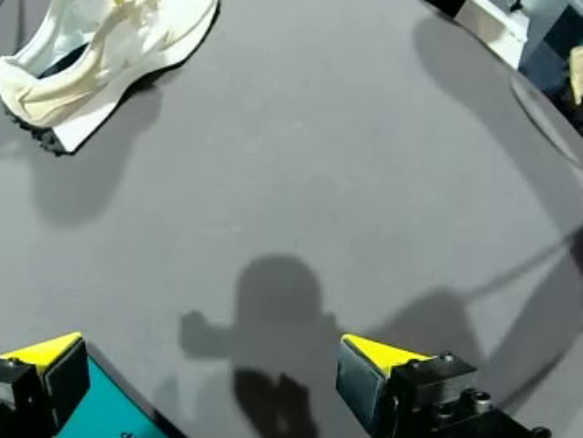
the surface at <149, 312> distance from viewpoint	27.2 cm
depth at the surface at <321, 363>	27.7 cm
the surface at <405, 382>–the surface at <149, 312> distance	24.9 cm
